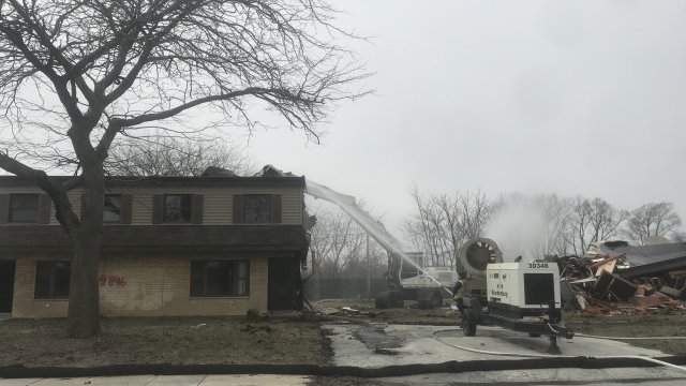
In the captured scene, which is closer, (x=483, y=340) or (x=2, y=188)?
(x=483, y=340)

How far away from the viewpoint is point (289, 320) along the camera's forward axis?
69.2 ft

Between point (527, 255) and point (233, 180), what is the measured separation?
1271 cm

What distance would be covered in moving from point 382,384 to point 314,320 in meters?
12.2

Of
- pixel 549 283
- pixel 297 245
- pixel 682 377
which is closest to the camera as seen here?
pixel 682 377

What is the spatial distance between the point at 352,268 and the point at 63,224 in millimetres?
51825

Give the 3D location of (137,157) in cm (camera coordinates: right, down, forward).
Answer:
(-613, -107, 1684)

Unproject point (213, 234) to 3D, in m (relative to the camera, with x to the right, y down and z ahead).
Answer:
(-5.26, 1.68, 22.98)

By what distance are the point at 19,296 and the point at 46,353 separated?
46.5 ft

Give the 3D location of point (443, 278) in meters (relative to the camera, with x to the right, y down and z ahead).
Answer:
(6.03, 5.13, 33.94)

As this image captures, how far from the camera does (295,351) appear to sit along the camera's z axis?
11883mm

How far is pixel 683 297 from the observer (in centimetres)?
2552

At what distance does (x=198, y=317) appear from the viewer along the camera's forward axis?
73.4 feet

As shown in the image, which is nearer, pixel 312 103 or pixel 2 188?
pixel 312 103

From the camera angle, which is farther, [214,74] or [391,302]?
[391,302]

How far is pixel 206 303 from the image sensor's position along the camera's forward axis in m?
23.0

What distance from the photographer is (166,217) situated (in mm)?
23625

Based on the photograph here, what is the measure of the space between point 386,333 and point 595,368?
6262mm

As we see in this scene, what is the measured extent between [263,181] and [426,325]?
366 inches

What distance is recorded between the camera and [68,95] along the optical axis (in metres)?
13.1

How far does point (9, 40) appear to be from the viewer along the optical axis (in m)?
11.3

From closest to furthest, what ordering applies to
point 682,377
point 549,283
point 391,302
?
point 682,377 → point 549,283 → point 391,302

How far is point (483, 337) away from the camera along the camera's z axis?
47.9 ft
